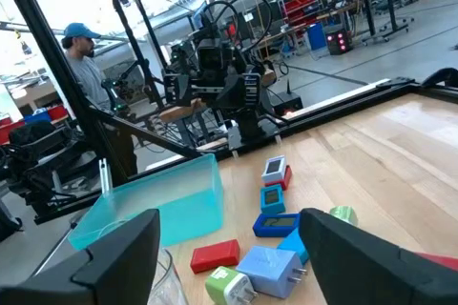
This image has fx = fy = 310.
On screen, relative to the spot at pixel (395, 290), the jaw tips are higher.
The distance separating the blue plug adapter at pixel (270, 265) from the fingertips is 23.3 centimeters.
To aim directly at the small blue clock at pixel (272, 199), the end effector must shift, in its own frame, down.
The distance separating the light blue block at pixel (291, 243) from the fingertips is 26.7 centimeters.
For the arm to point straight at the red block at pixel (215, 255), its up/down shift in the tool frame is 18.3 centimeters down.
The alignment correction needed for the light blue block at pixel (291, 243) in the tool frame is 8.6 centimeters to the right and 14.6 centimeters down.
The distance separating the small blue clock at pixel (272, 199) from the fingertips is 36.4 centimeters.
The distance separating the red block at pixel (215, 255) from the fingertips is 29.7 centimeters.
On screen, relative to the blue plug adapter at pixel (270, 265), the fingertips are higher.
